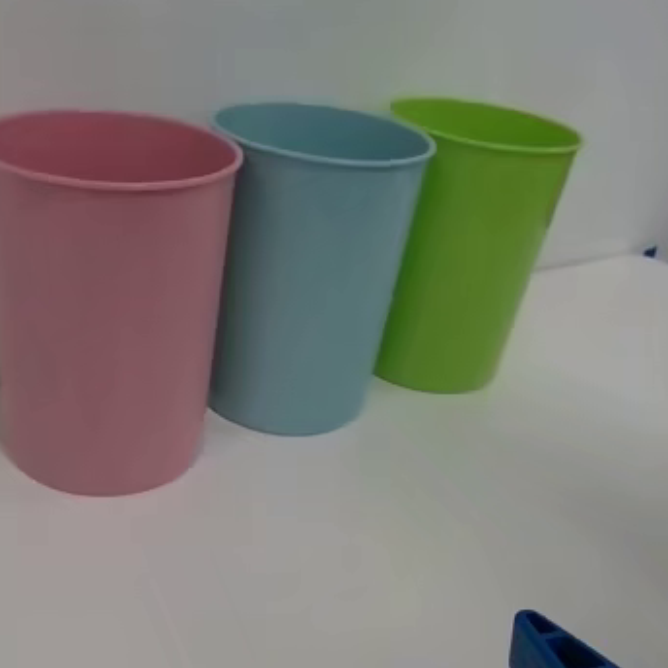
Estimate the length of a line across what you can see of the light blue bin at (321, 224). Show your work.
Physical size ~ 26.1 cm
Edge pixels: (320, 432), (324, 108)
Apparent size = sqrt((324 - 320)**2 + (432 - 108)**2) = 324 px
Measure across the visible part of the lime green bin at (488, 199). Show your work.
Physical size ~ 25.9 cm
Edge pixels: (471, 389), (486, 106)
Apparent size = sqrt((486 - 471)**2 + (389 - 106)**2) = 283 px
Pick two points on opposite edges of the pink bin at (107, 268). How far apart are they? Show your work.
Physical size ~ 26.5 cm
Edge pixels: (108, 113), (108, 494)
Apparent size = 494 - 113 = 381 px
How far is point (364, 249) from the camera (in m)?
0.533
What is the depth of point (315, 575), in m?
0.487
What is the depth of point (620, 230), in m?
0.989
